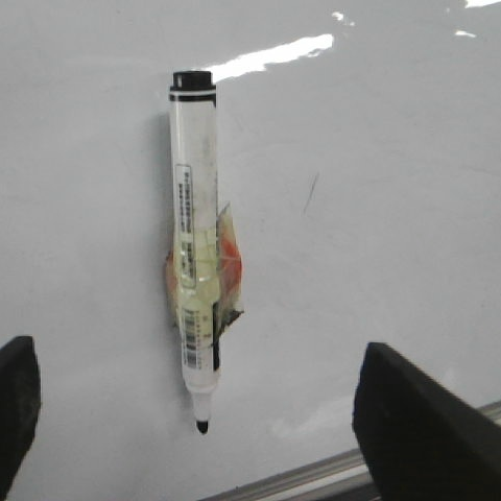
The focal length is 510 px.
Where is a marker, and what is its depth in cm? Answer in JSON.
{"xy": [193, 91], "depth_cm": 15.7}
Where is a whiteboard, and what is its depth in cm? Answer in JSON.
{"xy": [377, 117], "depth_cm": 19.9}
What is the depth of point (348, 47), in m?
0.191
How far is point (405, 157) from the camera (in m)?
0.205
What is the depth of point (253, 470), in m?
0.235
